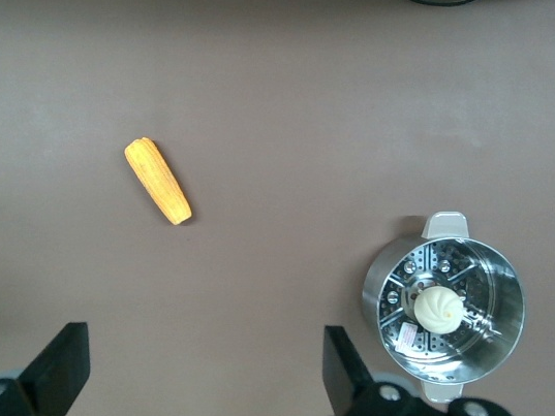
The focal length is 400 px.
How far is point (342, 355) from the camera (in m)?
0.12
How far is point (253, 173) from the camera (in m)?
0.69
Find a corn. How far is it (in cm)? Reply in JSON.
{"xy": [158, 180], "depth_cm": 65.2}
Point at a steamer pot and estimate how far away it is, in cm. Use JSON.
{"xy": [494, 320], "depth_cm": 66.9}
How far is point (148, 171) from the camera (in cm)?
65.0
